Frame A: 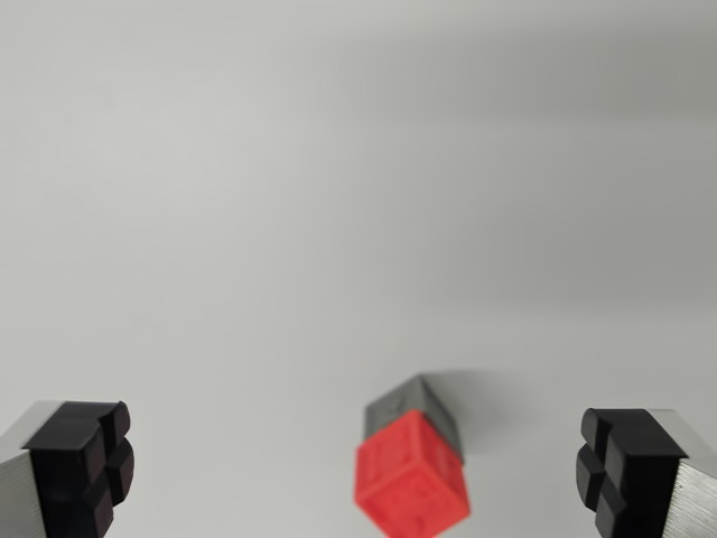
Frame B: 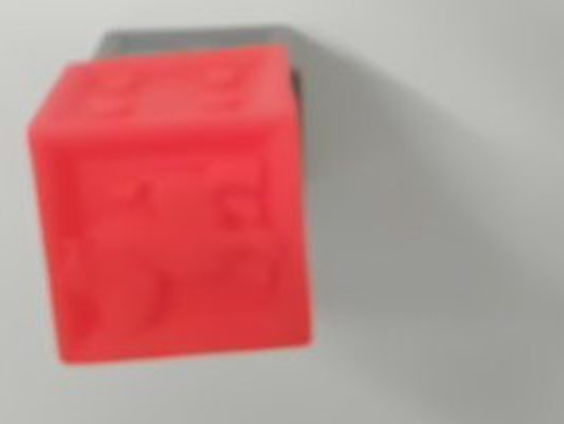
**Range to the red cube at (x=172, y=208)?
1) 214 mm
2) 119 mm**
1) 214 mm

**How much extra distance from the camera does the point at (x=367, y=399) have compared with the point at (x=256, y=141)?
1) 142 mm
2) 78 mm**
1) 142 mm

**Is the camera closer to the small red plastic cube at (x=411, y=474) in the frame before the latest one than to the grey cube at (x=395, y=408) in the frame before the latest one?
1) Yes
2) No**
1) Yes

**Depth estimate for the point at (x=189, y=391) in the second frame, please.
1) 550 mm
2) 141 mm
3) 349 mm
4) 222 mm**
3) 349 mm

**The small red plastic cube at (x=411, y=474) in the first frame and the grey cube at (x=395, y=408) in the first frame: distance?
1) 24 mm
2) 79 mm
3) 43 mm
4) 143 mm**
2) 79 mm

